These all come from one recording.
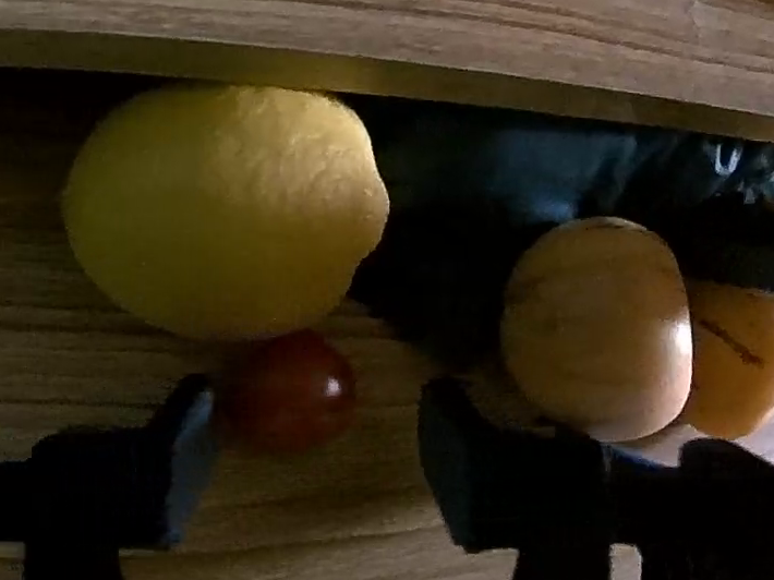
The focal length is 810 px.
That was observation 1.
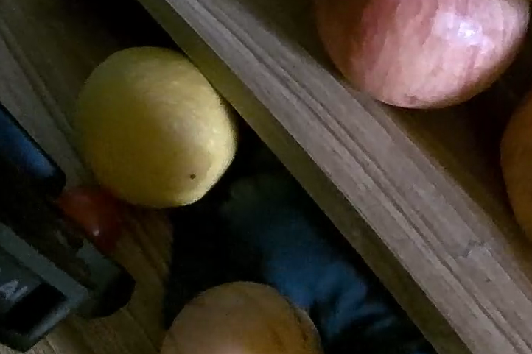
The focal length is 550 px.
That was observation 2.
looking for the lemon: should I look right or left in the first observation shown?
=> left
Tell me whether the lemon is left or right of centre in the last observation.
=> left
